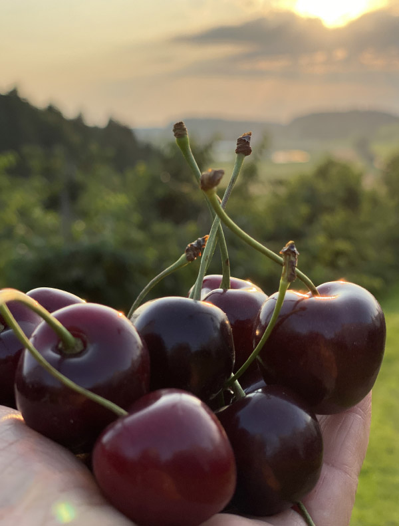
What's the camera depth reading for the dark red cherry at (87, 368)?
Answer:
around 16.6 centimeters
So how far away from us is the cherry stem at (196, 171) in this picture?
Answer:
around 20.4 centimeters
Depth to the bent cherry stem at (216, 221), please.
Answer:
around 19.7 centimeters
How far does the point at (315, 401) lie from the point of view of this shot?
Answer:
around 19.3 centimeters
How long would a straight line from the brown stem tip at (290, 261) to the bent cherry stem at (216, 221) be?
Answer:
around 2.8 centimeters
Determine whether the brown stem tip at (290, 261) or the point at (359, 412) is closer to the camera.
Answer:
the brown stem tip at (290, 261)
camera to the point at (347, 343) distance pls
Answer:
around 18.8 centimeters
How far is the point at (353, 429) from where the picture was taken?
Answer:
around 22.1 centimeters
